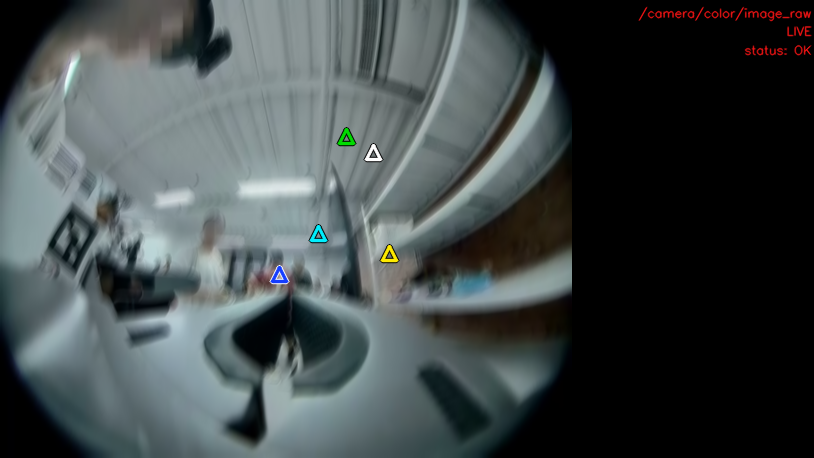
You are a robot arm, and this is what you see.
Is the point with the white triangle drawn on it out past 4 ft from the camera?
yes
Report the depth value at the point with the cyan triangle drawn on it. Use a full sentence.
The distance between the camera and the point with the cyan triangle drawn on it comes out to 14.6 ft.
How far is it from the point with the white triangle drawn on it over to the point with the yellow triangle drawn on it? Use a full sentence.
As the crow flies, the point with the white triangle drawn on it to the point with the yellow triangle drawn on it is 4.9 ft.
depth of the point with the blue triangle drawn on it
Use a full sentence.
In camera coordinates, the point with the blue triangle drawn on it has a depth of 5.4 ft.
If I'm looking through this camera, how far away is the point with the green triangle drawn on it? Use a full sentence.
From the lens, the point with the green triangle drawn on it is about 4.9 ft away.
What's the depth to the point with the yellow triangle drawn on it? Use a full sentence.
The picture puts the point with the yellow triangle drawn on it at a depth of 3.4 ft.
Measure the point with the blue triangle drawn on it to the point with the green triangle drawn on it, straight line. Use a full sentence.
The estimated distance from the point with the green triangle drawn on it to the point with the blue triangle drawn on it is 6.5 ft.
